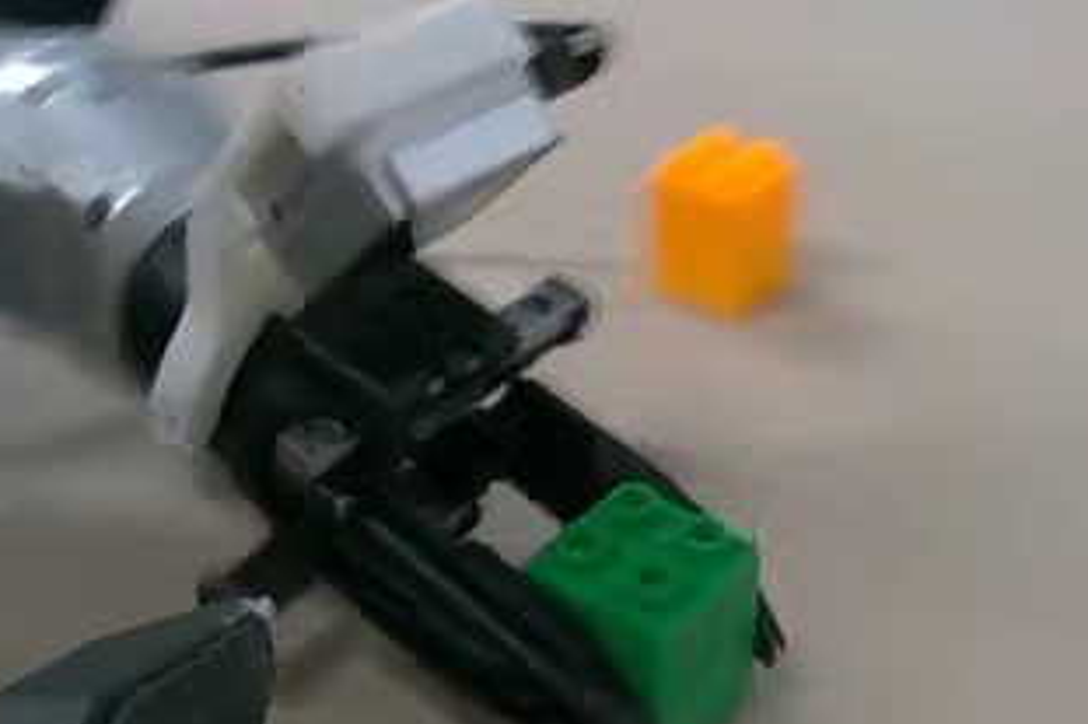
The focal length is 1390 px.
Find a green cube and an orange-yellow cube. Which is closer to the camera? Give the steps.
Green cube: at (652, 571), depth ~ 23.1 cm
Orange-yellow cube: at (722, 194), depth ~ 35.6 cm
Compare the depths: 23.1 < 35.6
Answer: green cube
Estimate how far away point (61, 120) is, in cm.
26.3
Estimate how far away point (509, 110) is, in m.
0.230
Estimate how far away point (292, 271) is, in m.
0.236
